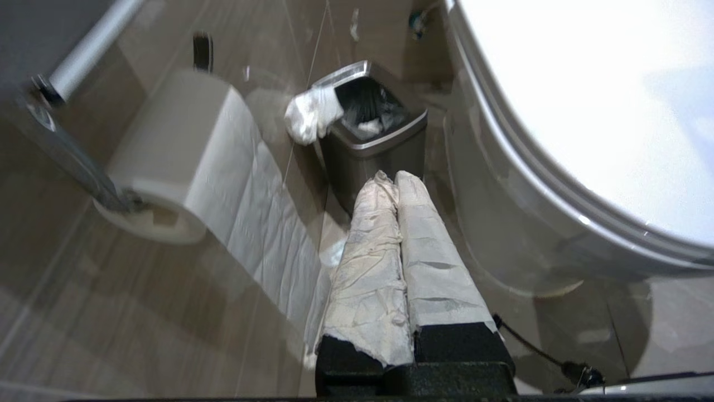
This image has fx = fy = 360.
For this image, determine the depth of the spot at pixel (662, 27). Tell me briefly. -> 46.3 centimeters.
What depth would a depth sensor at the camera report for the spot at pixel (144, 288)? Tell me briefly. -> Somewhere near 30.1 centimeters.
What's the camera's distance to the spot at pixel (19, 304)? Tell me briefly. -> Depth: 20.3 centimeters.
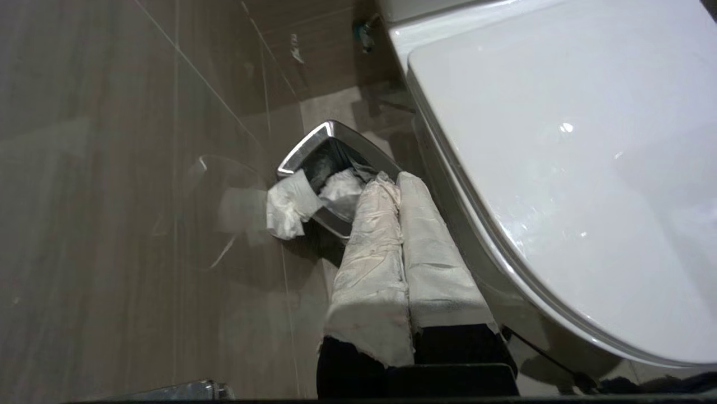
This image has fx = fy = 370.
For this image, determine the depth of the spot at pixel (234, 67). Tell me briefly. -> 63.1 centimeters.
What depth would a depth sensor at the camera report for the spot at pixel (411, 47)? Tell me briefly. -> Somewhere near 57.2 centimeters.
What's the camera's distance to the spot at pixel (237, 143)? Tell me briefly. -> Depth: 57.0 centimeters.
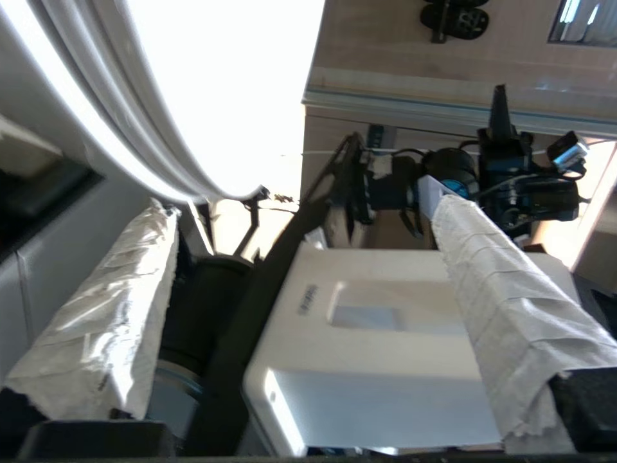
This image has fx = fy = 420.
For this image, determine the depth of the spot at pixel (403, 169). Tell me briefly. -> 67.7 centimeters.
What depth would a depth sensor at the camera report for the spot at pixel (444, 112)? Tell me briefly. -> Somewhere near 124.3 centimeters.
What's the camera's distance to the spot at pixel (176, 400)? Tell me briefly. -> Depth: 42.4 centimeters.
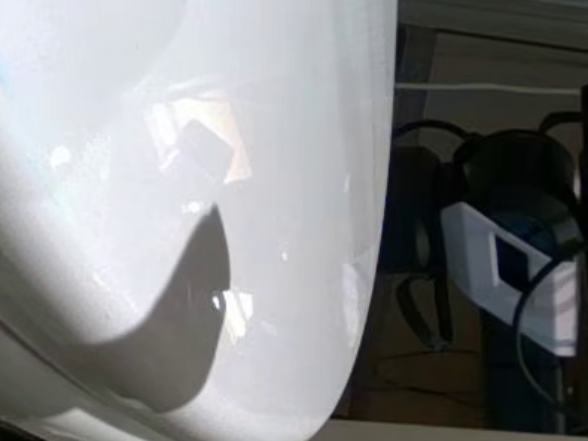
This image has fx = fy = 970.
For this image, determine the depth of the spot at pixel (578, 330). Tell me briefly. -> 65.7 centimeters.
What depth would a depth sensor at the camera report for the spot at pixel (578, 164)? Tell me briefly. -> Somewhere near 62.0 centimeters.
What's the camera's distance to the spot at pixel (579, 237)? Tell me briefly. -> Depth: 62.6 centimeters.
